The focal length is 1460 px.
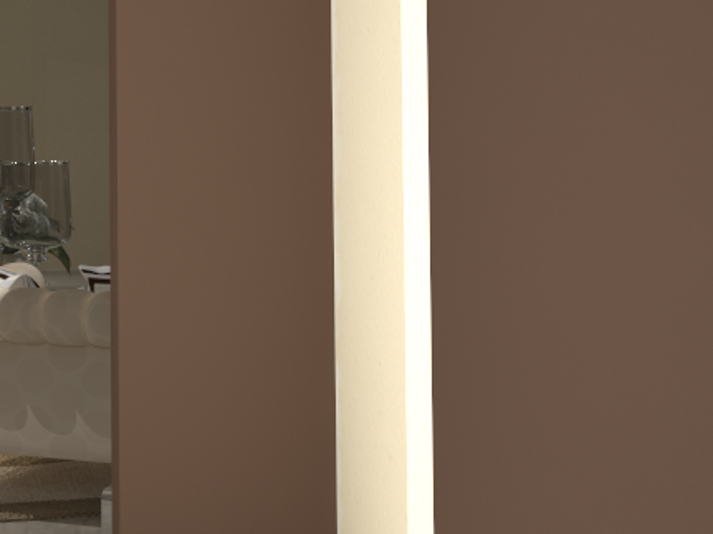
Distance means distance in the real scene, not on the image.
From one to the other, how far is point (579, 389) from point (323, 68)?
273 mm

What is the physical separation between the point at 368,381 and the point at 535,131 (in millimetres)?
212

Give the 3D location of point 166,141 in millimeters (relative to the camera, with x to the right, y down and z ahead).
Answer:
(-117, -77, 898)

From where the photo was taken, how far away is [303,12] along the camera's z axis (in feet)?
3.01

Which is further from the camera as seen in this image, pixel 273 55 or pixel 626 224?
pixel 626 224

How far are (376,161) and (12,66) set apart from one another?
8693 millimetres

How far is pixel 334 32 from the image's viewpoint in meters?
0.92

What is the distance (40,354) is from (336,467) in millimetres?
2600

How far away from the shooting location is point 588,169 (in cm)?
98

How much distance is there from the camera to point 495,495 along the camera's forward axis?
0.98 metres

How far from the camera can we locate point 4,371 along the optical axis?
3.48m

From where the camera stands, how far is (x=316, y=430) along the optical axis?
0.94 meters

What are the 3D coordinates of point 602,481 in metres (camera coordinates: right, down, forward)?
(0.16, 0.14, 1.00)

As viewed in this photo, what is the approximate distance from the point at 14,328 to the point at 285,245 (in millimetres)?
2592

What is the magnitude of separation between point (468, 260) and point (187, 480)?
0.23 metres

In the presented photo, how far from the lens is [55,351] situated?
3.43 metres

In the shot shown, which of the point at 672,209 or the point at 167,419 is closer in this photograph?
the point at 167,419

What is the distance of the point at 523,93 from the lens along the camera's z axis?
96 cm

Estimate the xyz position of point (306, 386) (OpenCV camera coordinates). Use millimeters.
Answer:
(-32, 74, 939)

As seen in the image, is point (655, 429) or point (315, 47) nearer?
point (315, 47)

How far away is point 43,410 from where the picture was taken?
3.45 meters
